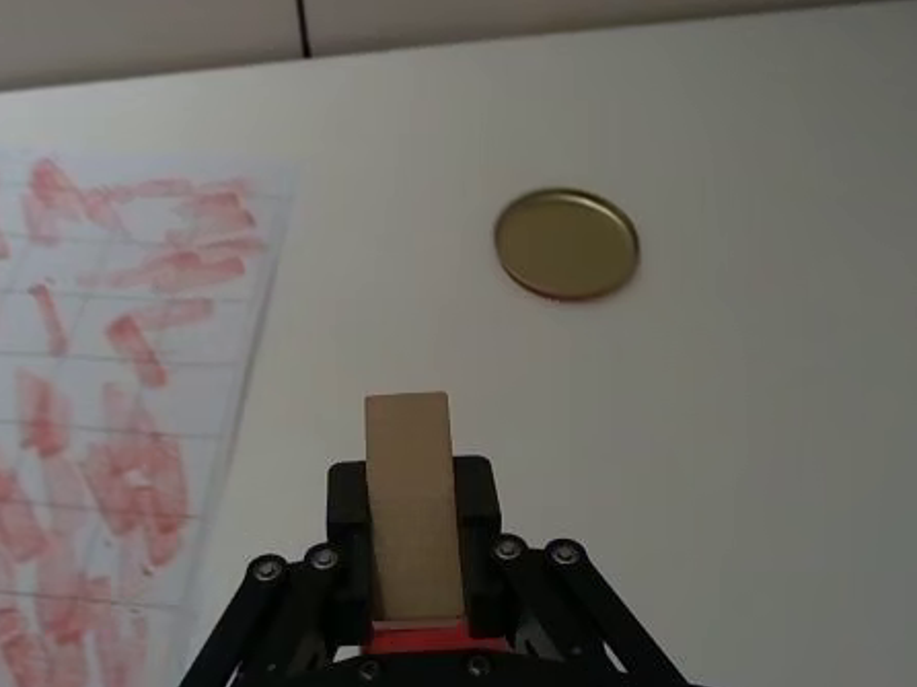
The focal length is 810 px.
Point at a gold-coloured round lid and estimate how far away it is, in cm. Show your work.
Location: (566, 243)
Edge pixels: (496, 244), (638, 244)
Apparent size = 638 − 496 = 142 px
Physical size ≈ 6.4 cm
Distance from the camera = focal length × physical size ÷ apparent size = 810 × 6.4 ÷ 142 = 36.5 cm
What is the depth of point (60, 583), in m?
0.279
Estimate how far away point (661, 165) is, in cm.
39.8
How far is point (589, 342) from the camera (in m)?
0.336
